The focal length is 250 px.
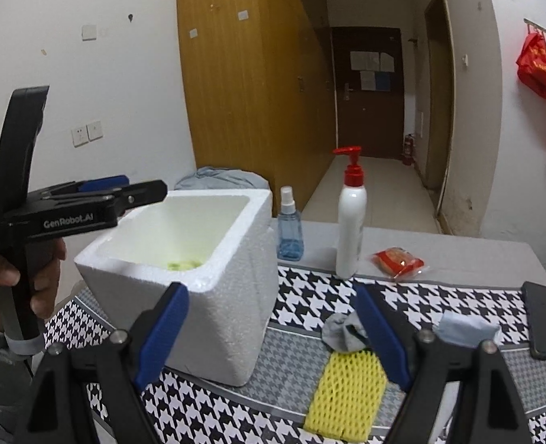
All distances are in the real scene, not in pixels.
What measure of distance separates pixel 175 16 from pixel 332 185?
222.4cm

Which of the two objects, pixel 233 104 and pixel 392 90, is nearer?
pixel 233 104

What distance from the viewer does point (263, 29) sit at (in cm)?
108.8

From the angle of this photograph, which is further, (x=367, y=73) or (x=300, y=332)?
(x=367, y=73)

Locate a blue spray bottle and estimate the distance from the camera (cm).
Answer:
(290, 226), 40.5 cm

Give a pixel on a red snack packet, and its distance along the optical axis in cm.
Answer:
[399, 260], 35.9 cm

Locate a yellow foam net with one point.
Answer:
(346, 392)

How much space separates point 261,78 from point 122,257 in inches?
50.24

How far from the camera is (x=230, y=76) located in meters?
1.26

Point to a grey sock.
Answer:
(340,332)

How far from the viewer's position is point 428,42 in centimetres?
166.0

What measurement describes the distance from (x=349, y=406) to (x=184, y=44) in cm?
180.8

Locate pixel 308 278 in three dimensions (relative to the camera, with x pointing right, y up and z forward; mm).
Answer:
(56, -90, 385)

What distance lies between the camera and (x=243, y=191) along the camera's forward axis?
302 mm

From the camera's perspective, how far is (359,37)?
2.68 metres

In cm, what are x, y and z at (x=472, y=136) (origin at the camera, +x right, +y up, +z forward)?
(124.7, 53.0, 110.5)

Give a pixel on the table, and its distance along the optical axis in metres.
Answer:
(311, 300), 0.343 metres

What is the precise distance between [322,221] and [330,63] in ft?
7.92

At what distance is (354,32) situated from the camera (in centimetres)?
266.6

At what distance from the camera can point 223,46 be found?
1.17 meters

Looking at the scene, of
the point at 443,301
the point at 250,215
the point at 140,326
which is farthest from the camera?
the point at 443,301

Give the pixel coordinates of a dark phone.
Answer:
(540, 320)

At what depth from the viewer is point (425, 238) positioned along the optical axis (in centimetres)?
43.5
